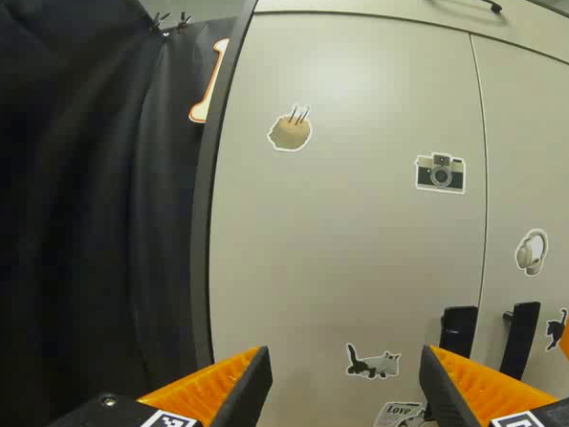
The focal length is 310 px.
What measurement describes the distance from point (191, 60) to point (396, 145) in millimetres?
787

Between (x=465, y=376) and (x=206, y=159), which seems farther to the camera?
(x=206, y=159)

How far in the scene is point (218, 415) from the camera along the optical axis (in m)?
0.084

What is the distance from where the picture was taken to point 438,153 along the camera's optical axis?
244 millimetres

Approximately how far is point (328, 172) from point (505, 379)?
0.713 feet

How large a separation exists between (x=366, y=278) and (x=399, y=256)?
0.035m

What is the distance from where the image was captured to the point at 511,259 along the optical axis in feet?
0.739

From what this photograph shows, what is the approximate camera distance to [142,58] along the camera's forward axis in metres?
0.702

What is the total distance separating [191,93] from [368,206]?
716 mm

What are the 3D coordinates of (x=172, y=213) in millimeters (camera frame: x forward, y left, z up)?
(742, 286, -1)

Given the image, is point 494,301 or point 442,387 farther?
point 494,301

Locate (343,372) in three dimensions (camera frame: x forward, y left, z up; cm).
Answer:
(24.6, -4.8, -16.9)

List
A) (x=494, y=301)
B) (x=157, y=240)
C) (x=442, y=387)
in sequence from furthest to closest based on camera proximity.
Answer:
1. (x=157, y=240)
2. (x=494, y=301)
3. (x=442, y=387)

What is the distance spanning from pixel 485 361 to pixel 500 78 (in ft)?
1.122

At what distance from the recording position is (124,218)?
71.0 cm

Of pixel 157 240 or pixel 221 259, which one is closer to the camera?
pixel 221 259

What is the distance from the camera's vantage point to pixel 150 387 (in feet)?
2.260

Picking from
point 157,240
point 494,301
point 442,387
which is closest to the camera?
point 442,387

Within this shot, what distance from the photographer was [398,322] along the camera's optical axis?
0.791 ft

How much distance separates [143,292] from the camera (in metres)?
0.722

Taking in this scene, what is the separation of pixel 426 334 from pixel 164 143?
2.524ft

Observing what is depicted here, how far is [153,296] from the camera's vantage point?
723 mm

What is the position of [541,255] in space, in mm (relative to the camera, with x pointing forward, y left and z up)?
(219, -248, -48)
